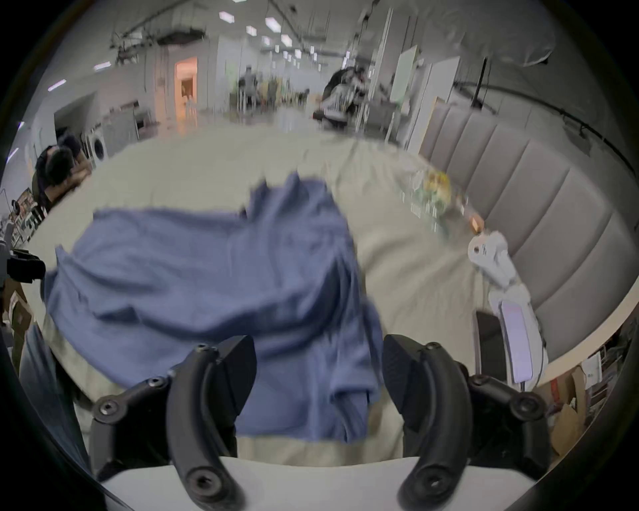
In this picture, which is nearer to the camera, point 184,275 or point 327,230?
point 184,275

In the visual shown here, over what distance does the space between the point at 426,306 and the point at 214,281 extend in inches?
11.61

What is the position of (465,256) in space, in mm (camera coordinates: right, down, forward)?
(321, 2, 336)

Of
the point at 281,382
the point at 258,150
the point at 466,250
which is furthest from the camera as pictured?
the point at 258,150

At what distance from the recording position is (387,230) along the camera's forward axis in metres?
0.349

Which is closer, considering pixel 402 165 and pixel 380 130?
pixel 402 165

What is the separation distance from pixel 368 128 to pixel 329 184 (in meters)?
4.878

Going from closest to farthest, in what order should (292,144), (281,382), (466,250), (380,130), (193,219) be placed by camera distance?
(281,382) < (193,219) < (466,250) < (292,144) < (380,130)

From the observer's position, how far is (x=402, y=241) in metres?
0.333

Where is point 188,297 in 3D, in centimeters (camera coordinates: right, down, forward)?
(-16.1, 5.1, 19.3)

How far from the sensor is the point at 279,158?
0.524 meters

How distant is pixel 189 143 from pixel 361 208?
0.830m

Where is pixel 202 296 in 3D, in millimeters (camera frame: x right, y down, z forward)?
(-142, 50, 196)

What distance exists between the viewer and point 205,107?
14.248 ft

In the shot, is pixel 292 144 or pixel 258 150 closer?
pixel 258 150

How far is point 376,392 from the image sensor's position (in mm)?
155

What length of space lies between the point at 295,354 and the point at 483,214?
673 mm

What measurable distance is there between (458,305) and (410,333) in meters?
0.118

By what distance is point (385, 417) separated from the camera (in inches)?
5.60

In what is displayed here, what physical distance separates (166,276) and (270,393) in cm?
20.5

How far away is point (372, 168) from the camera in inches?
22.46

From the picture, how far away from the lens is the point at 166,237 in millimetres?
238

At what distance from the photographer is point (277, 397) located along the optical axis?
143mm
